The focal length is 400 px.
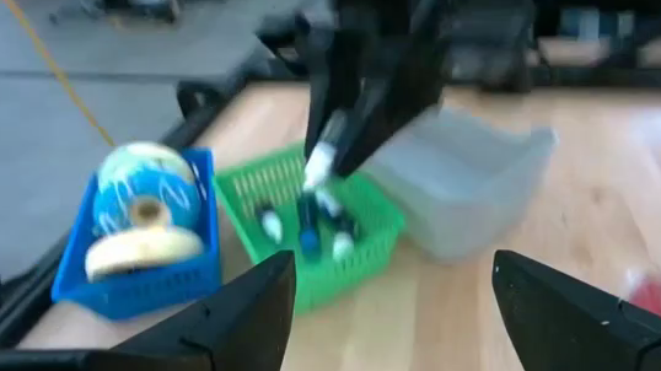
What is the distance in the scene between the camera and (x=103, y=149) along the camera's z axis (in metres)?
2.212

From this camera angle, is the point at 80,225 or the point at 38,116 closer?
the point at 80,225

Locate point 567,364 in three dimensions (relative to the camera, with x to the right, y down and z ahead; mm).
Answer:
(45, 34, 71)

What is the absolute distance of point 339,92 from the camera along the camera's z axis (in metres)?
0.255

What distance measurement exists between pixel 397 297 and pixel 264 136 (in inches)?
11.57

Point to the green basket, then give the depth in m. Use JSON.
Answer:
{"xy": [318, 232], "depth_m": 0.365}

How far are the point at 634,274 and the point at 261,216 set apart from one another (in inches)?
12.66

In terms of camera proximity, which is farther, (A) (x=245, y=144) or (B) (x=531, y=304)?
(A) (x=245, y=144)

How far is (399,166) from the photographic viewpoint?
1.440 feet

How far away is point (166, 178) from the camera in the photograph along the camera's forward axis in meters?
0.348

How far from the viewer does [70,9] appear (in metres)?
4.588

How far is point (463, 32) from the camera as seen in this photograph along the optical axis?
0.192m

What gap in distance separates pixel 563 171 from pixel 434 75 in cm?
26.2

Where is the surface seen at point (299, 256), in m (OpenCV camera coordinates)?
(-0.027, 0.063, 0.354)

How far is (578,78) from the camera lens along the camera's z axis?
0.518m

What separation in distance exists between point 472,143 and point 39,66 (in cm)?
386.1

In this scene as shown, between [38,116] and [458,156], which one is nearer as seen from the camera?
[458,156]

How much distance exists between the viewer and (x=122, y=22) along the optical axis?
410.0 cm
